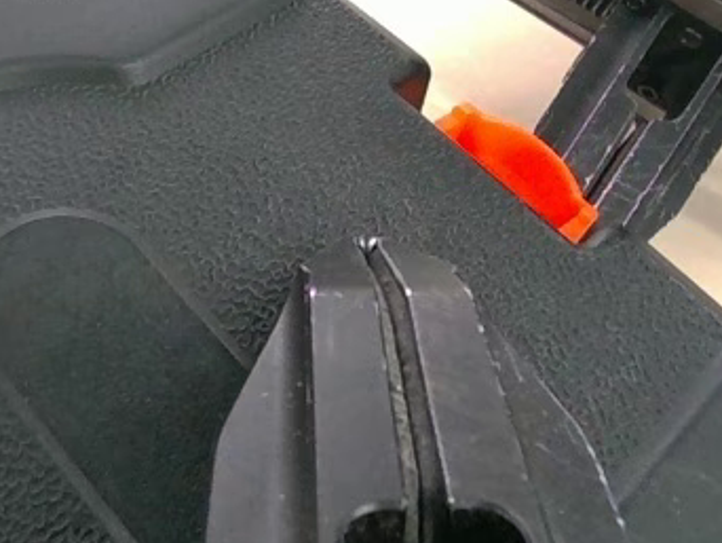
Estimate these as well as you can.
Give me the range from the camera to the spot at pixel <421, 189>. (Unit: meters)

0.116 meters.

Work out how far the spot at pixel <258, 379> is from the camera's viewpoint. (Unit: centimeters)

7.1 centimeters.

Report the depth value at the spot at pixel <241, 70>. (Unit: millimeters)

118 millimeters.

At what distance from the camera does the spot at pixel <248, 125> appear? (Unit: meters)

0.113 meters.

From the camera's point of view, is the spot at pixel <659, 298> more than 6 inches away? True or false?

False.

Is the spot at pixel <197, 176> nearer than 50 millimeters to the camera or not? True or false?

False.

